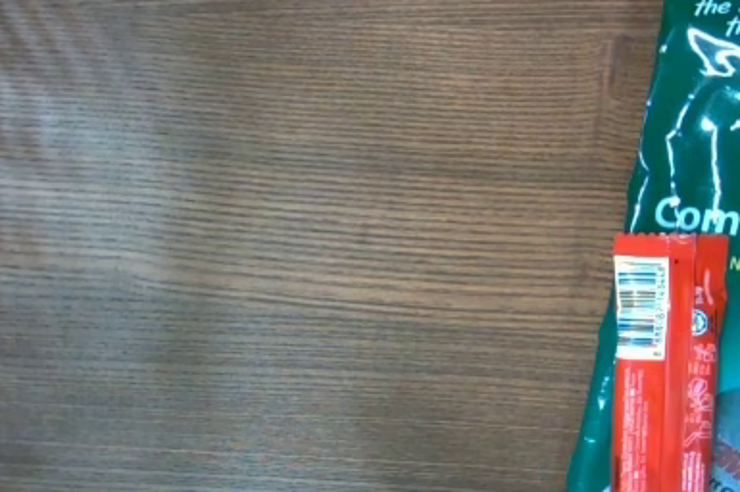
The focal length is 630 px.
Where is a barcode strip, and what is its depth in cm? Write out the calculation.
Position in the image: (642, 273)
Endpoints: (641, 258), (641, 358)
Apparent size = 358 − 258 = 100 px
Physical size ≈ 3.1 cm
Depth = focal length × physical size / apparent size = 630 × 3.1 / 100 = 19.5 cm
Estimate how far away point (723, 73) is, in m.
0.189
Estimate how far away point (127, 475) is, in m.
0.232
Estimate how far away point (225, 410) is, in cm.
22.7
